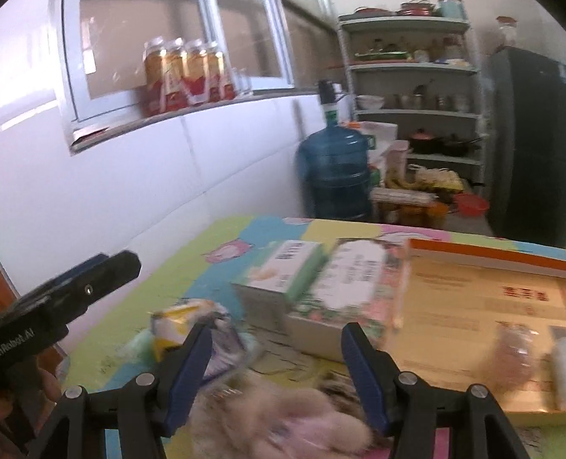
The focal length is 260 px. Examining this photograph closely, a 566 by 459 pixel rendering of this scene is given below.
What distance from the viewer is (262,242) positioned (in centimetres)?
46.0

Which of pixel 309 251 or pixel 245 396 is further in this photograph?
pixel 309 251

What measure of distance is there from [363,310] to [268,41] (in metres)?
1.263

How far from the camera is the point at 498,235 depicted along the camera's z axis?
4.945 ft

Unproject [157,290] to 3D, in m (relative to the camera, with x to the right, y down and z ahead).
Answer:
(-0.210, 0.097, 0.389)

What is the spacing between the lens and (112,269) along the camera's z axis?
12.4 centimetres

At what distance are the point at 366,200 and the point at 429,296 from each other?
2.711 feet

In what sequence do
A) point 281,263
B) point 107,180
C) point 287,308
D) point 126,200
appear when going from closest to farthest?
point 287,308 < point 281,263 < point 107,180 < point 126,200

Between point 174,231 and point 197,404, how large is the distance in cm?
41.3

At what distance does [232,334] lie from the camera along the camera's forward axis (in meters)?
0.168

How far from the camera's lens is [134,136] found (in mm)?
411

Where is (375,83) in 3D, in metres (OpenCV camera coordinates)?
(0.764, -1.240, 1.834)

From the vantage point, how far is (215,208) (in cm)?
62.8

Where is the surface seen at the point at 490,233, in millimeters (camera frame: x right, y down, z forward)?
(848, -13, 820)

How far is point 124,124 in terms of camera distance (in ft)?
1.319

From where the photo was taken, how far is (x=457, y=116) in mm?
1620

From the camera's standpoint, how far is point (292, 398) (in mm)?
137

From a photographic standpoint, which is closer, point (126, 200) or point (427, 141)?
point (126, 200)

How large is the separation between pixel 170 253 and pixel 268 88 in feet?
2.627

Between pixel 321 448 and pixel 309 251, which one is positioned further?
pixel 309 251

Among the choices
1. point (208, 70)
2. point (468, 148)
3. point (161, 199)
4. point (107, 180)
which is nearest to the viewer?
point (107, 180)

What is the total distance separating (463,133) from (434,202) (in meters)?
1.385

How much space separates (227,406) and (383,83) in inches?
90.76
